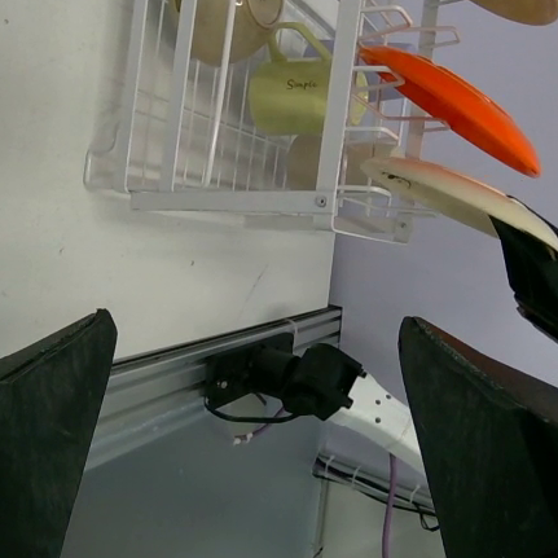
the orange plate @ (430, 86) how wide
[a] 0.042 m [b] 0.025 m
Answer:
[b]
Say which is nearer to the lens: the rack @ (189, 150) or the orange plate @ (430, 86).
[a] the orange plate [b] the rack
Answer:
[a]
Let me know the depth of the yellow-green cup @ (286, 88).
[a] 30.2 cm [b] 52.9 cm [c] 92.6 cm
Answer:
[b]
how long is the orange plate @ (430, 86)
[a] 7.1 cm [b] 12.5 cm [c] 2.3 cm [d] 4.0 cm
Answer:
[b]
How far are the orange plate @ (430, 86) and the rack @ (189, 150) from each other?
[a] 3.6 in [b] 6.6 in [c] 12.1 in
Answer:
[c]
